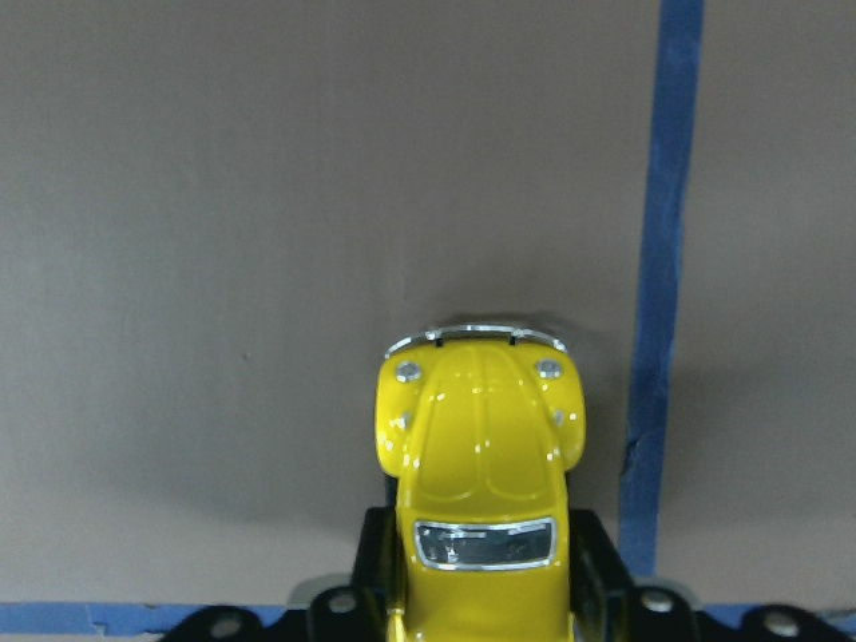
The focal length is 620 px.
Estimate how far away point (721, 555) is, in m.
0.170
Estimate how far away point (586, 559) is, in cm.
13.2
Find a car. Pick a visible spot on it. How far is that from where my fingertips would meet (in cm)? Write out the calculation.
Where the fingertips would meet: pixel (479, 545), depth ≈ 16.0 cm
Car: pixel (479, 415), depth ≈ 14.0 cm
Ahead = object depth - fingertip depth = 14.0 - 16.0 = -2.0 cm
Right of the fingertips ≈ -0.2 cm
Down from the fingertips ≈ -3.7 cm
Distance = √(ahead² + right² + down²) = √((-2.0)² + (-0.2)² + (-3.7)²) = 4.2 cm
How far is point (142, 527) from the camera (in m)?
0.164
